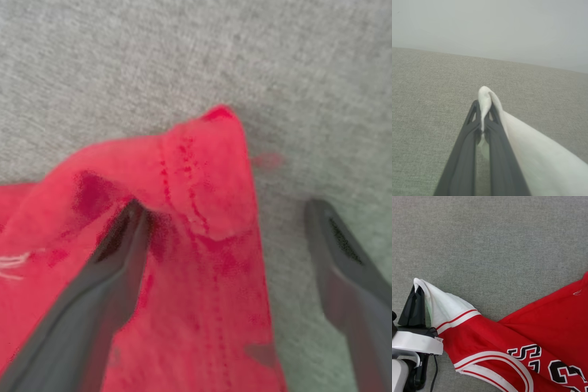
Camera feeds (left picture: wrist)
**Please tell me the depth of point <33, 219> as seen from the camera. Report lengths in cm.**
10.3

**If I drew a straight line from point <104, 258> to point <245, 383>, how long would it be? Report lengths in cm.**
4.9

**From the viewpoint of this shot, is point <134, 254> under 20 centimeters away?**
yes

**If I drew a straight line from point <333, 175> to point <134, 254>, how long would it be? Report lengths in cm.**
4.9

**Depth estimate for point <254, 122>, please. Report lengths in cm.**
9.1

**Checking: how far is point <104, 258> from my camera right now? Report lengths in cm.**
8.4

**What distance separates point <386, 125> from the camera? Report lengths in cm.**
8.3

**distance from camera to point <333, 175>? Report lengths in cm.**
8.7

